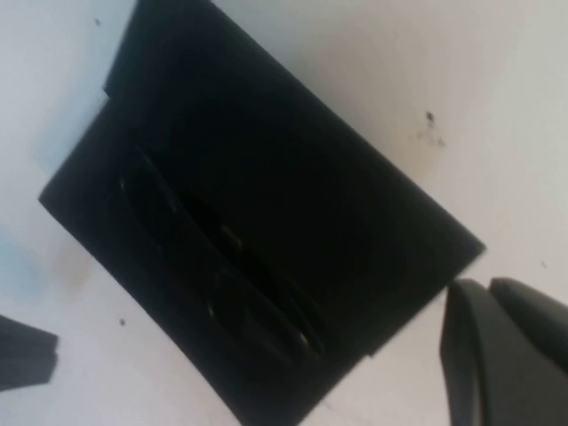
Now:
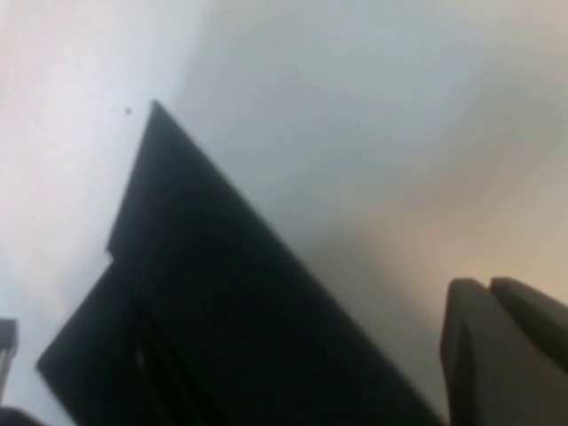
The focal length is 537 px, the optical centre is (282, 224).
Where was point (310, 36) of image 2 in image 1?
out of view
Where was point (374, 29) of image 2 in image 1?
out of view
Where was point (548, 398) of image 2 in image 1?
on the gripper
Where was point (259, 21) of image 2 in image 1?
out of view
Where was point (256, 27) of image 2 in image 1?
out of view
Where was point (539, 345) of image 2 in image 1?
on the gripper
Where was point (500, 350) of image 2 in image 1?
on the gripper
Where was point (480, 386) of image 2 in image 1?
on the gripper
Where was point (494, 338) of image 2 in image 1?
on the gripper
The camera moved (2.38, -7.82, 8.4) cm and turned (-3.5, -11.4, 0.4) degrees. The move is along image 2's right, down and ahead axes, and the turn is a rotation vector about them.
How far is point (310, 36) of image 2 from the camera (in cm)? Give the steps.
Same point in image 1: out of view, so can't triangulate
Depth: about 22.8 cm
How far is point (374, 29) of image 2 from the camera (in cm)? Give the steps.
Same point in image 1: out of view, so can't triangulate
Depth: about 21.2 cm
